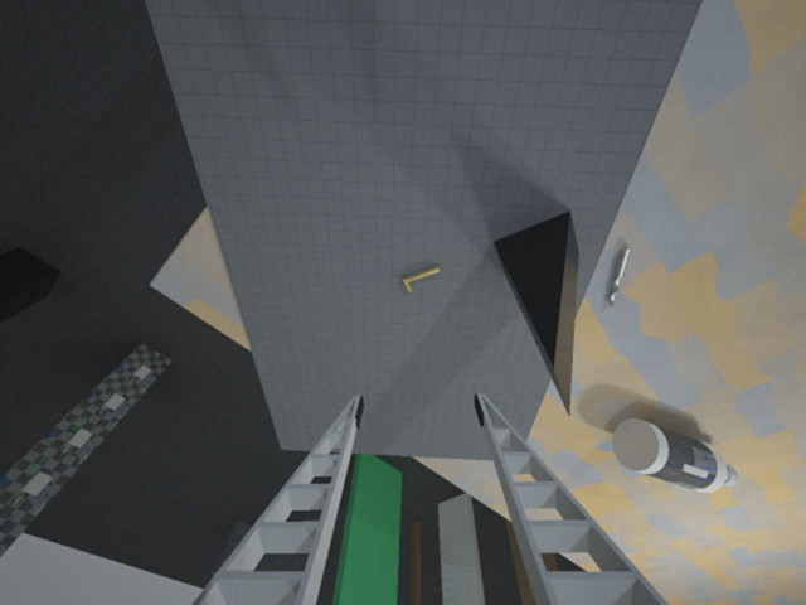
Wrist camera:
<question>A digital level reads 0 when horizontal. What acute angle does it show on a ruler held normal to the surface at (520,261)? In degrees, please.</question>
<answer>0</answer>
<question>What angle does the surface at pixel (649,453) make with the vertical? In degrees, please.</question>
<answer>0</answer>
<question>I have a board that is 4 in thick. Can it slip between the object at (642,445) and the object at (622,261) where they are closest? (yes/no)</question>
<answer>Yes</answer>
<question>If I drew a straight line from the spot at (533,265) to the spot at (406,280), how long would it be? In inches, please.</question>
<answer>5</answer>
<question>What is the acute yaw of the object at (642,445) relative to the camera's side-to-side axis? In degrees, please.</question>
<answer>23</answer>
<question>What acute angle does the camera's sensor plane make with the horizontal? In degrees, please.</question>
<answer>34</answer>
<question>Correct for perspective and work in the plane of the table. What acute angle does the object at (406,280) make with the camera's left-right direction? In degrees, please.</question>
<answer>24</answer>
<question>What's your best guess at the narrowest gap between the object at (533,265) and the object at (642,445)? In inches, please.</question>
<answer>11</answer>
